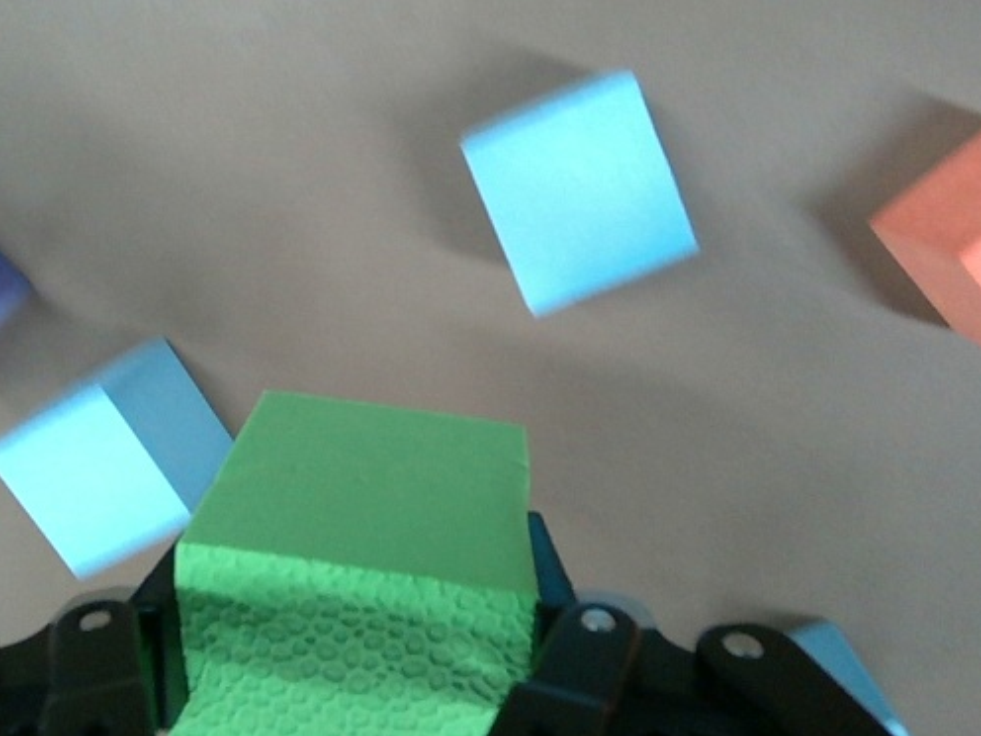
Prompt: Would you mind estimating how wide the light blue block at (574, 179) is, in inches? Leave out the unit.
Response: 2.3

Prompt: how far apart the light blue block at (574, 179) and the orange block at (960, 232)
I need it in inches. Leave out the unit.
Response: 5.3

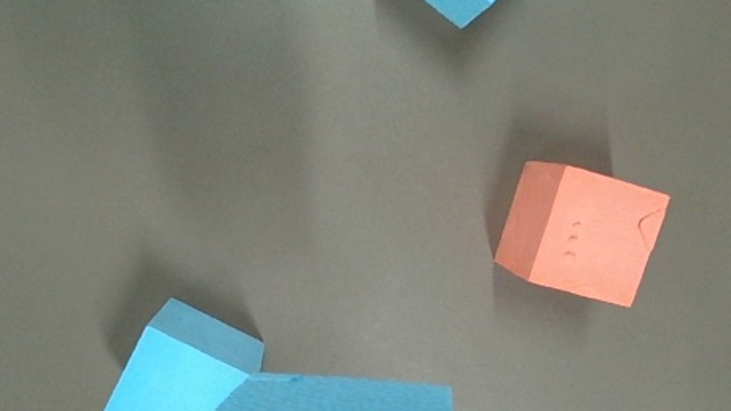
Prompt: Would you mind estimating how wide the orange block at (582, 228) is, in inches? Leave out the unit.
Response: 3.1

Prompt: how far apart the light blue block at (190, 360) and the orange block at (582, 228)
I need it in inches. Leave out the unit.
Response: 8.2

